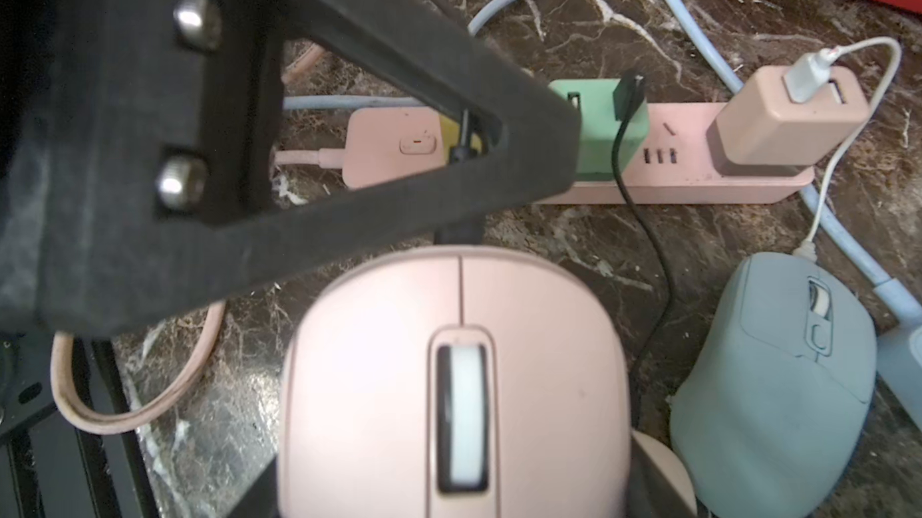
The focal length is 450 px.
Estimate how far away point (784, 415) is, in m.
0.170
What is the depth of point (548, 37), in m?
0.285
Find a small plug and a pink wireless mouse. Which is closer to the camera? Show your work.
Small plug: at (807, 75), depth ≈ 16.7 cm
Pink wireless mouse: at (453, 443), depth ≈ 6.6 cm
Depths: 6.6 < 16.7
Closer to the camera: pink wireless mouse
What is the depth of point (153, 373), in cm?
22.0
